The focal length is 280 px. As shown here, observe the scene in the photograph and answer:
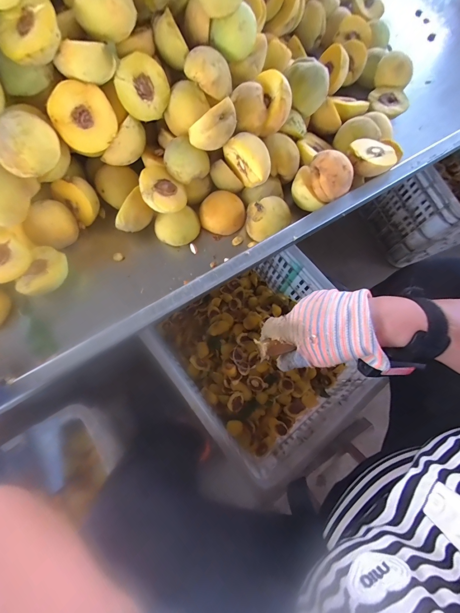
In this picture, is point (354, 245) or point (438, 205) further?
point (354, 245)

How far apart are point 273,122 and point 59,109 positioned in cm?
25.9

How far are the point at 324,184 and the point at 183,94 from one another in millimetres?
219

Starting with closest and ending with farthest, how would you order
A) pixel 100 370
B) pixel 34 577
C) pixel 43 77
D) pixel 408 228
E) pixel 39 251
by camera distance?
1. pixel 34 577
2. pixel 43 77
3. pixel 39 251
4. pixel 100 370
5. pixel 408 228

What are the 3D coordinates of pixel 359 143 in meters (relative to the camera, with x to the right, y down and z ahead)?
(0.182, -0.230, 0.391)

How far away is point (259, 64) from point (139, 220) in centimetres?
27.0

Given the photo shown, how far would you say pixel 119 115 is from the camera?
13.94 inches

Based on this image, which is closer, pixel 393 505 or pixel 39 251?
pixel 393 505

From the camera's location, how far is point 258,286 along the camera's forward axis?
74.1cm

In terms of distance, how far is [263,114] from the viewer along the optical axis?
358mm

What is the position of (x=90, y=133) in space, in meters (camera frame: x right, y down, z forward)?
(-0.170, -0.212, 0.338)

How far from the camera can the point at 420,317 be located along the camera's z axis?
27.4 centimetres

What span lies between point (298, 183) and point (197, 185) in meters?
0.147

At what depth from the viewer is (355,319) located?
28.1cm

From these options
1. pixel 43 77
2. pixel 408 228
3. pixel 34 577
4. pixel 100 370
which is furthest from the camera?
pixel 408 228

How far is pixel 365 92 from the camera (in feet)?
1.663

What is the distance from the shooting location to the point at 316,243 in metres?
0.956

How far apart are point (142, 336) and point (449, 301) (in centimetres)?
45.5

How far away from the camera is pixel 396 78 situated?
0.472 meters

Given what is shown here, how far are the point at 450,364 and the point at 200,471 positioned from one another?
38.1 cm

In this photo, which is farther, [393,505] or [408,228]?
[408,228]

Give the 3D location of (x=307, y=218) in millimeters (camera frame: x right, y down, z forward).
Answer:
(106, -121, 381)

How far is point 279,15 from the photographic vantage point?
447 millimetres
